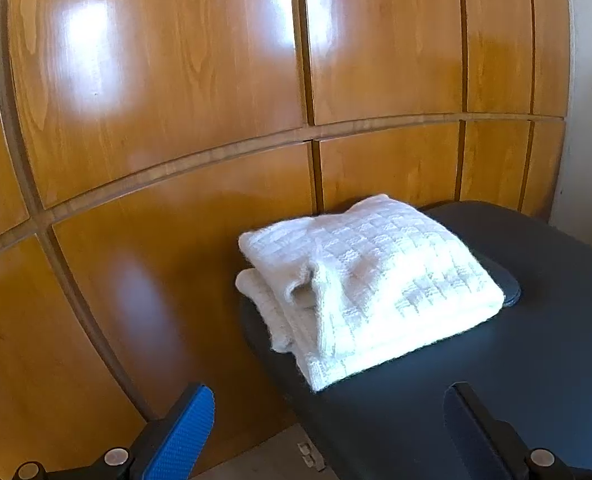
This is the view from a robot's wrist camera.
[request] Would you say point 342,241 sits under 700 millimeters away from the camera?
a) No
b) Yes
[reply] b)
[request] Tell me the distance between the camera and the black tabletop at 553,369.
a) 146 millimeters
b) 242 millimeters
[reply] b)
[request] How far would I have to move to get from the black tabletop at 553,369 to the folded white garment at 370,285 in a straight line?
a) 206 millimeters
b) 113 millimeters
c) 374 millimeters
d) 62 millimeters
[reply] a)
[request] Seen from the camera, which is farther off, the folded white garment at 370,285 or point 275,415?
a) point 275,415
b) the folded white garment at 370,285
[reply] a)
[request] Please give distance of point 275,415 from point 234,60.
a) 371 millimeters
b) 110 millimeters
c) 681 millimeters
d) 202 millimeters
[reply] c)
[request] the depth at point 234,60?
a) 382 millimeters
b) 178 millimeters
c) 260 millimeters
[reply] a)
